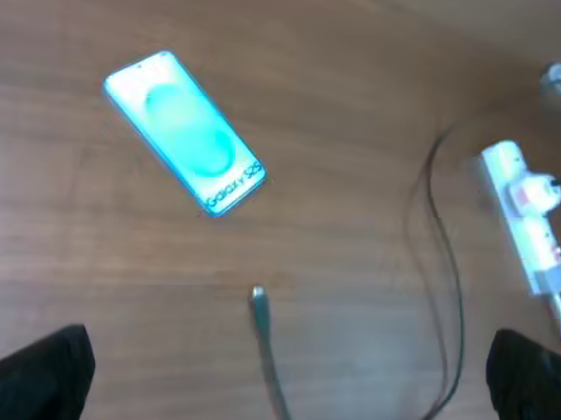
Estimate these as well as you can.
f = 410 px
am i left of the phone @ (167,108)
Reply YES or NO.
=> NO
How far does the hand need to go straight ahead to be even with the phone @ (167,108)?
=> 10.9 in
